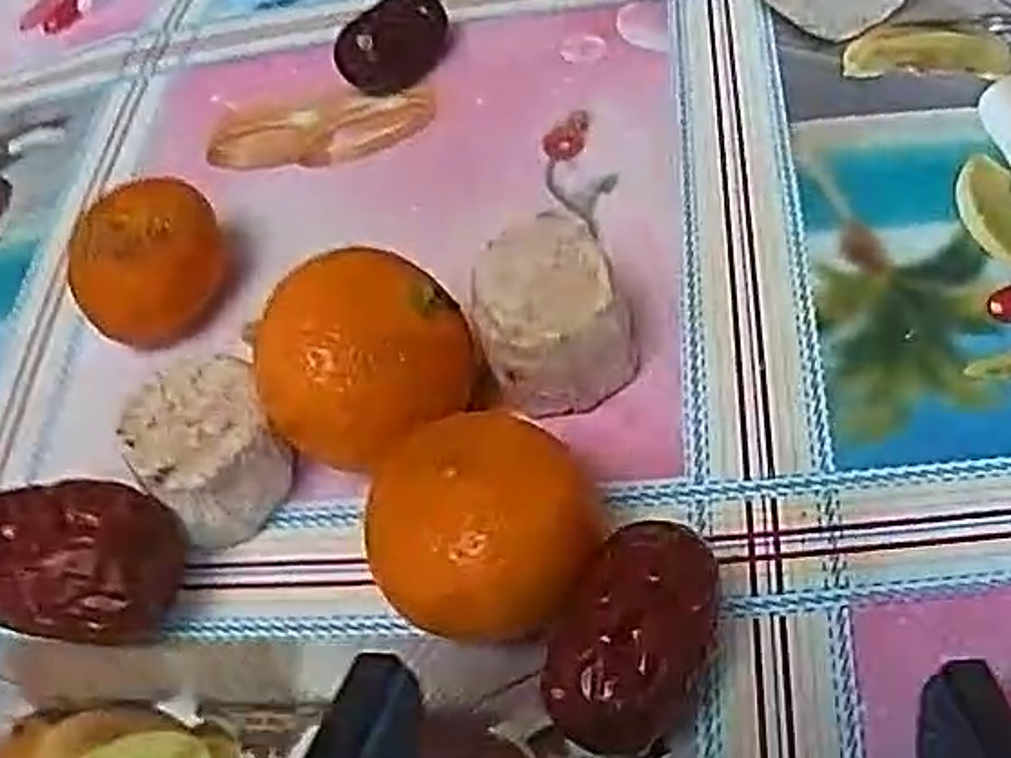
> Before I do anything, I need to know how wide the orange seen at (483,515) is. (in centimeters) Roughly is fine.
3
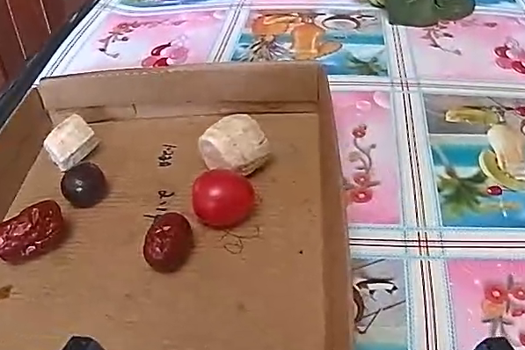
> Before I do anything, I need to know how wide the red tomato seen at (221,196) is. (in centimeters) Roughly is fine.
3
